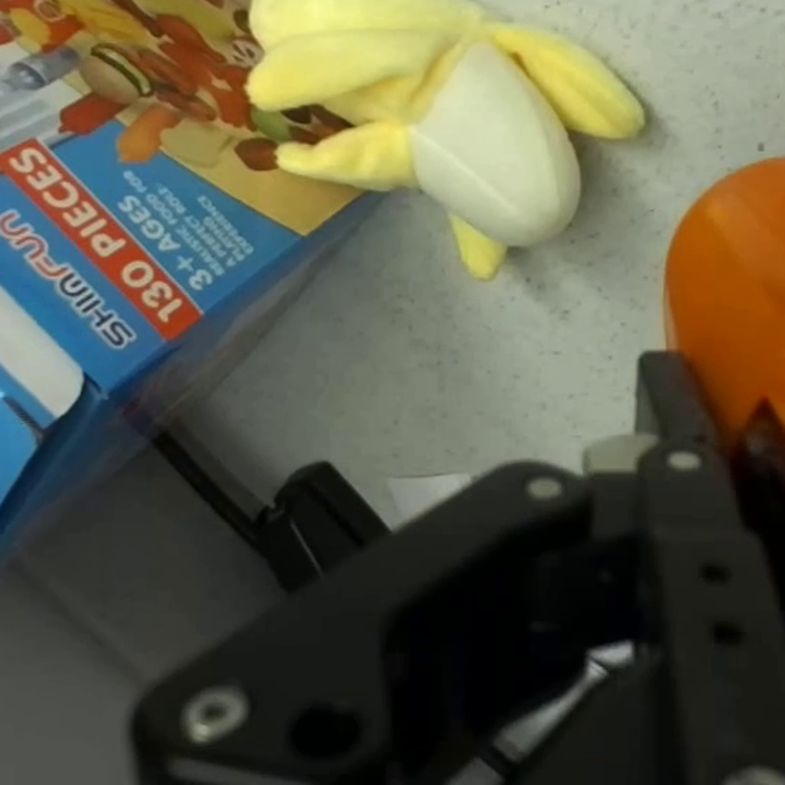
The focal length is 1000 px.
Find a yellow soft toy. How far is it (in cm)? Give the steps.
Position in the image: (456, 86)
Opposite edges: (251, 7), (579, 190)
Apparent size = √((579 − 251)² + (190 − 7)²) = 376 px
Actual size ≈ 12.3 cm
Depth = focal length × actual size / apparent size = 1000 × 12.3 / 376 = 32.7 cm
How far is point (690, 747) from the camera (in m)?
0.073
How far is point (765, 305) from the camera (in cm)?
15.1
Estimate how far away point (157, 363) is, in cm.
28.5
